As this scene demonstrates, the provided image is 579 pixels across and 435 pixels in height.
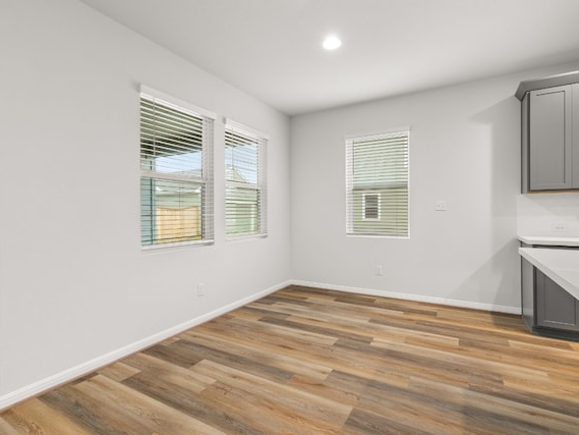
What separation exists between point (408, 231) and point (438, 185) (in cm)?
67

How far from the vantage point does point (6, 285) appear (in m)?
1.89

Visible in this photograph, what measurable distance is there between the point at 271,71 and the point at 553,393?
353 centimetres

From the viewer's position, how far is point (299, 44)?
2856 mm

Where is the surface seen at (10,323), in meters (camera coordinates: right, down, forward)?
(-1.68, 0.64, 1.91)

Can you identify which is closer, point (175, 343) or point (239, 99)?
point (175, 343)

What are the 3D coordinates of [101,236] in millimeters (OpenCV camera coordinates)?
(-1410, 145, 2373)

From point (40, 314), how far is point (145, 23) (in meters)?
2.26

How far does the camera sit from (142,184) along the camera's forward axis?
274 centimetres

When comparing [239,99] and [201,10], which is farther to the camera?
[239,99]

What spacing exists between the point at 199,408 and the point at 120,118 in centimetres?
217

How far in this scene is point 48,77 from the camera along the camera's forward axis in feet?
6.81

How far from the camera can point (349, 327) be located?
3155 millimetres

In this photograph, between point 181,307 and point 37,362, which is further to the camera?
point 181,307

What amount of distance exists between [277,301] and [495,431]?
2.74 metres

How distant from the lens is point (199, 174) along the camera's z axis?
10.9 ft

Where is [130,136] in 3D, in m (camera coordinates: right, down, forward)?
(-1.30, -0.67, 2.59)

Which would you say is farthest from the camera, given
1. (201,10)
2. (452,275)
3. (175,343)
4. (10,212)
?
(452,275)

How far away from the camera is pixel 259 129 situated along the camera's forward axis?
4222mm

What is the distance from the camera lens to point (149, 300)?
2.75 meters

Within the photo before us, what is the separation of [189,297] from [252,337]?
2.51 feet

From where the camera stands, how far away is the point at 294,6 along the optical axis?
2.35 metres

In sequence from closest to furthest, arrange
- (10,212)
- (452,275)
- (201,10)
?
(10,212)
(201,10)
(452,275)
